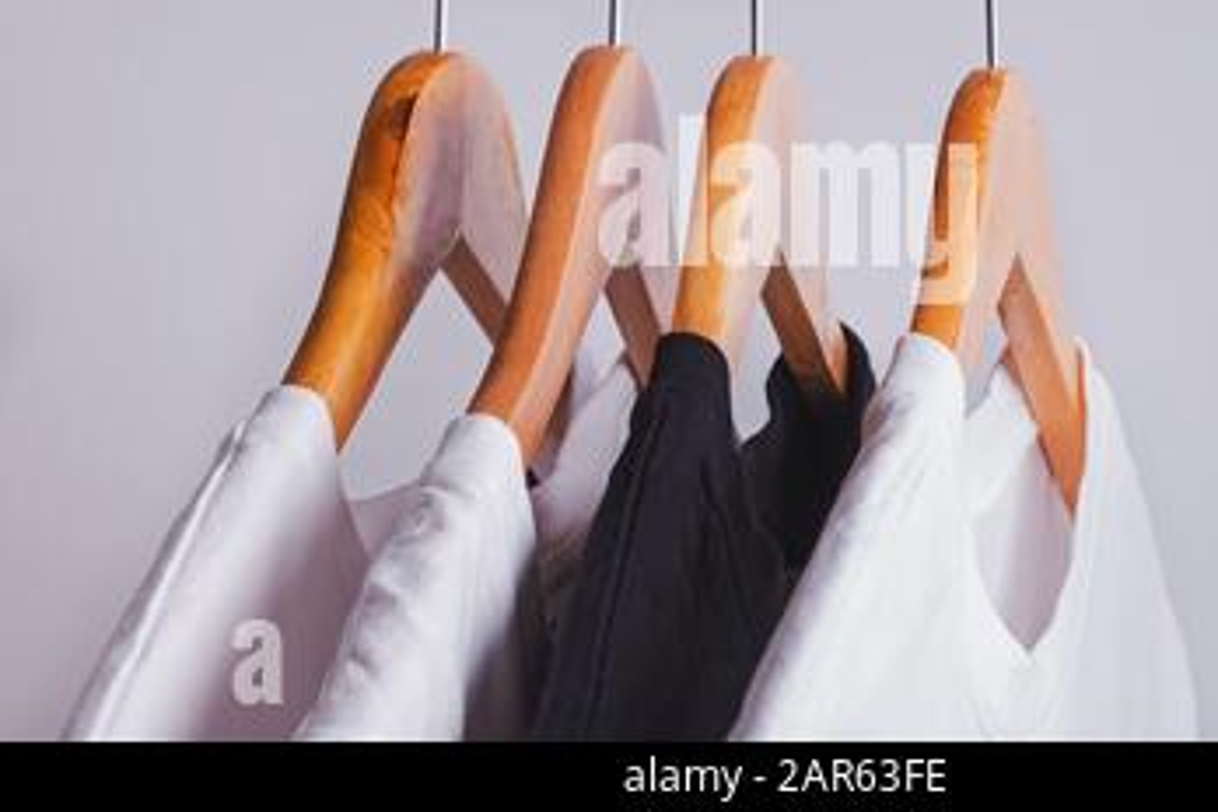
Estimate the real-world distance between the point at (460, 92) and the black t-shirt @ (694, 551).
16 cm.
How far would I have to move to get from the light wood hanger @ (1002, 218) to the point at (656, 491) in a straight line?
15 cm.
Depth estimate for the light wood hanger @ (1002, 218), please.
92 cm.
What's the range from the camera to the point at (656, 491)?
82 cm.
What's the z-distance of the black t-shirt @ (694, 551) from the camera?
83 cm.
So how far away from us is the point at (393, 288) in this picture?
89 cm.
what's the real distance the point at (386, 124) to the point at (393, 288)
4 cm.
